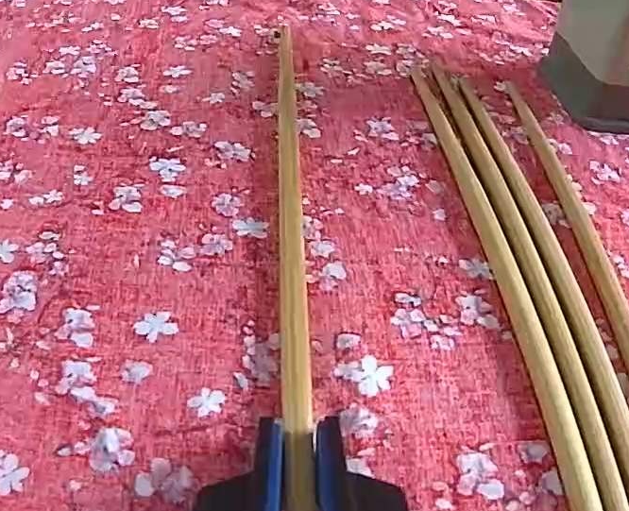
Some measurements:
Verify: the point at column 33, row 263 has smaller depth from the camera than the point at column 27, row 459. No
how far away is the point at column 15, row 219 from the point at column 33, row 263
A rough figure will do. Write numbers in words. One inch
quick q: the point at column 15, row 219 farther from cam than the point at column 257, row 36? No
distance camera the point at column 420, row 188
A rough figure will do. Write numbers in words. Eight inches
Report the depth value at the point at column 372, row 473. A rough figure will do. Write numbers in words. Five inches
